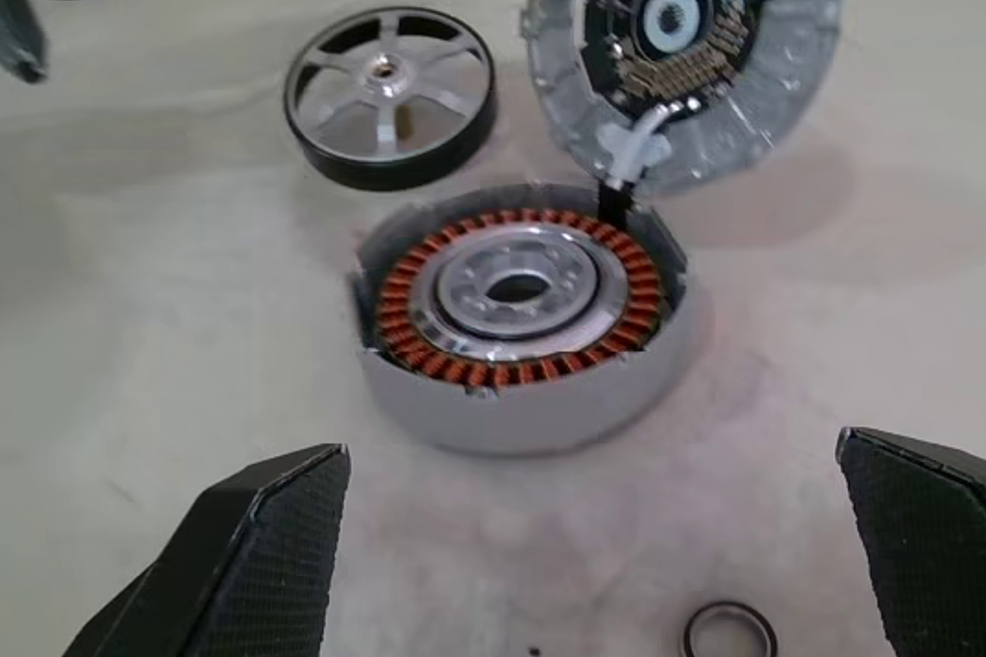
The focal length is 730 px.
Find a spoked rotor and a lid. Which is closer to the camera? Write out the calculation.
Spoked rotor: at (390, 96), depth ≈ 28.2 cm
Lid: at (687, 56), depth ≈ 19.5 cm
Comparison: 19.5 < 28.2
Closer: lid
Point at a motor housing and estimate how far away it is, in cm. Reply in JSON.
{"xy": [523, 330], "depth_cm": 18.9}
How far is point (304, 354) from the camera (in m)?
0.23
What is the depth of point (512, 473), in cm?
19.3
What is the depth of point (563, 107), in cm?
21.7
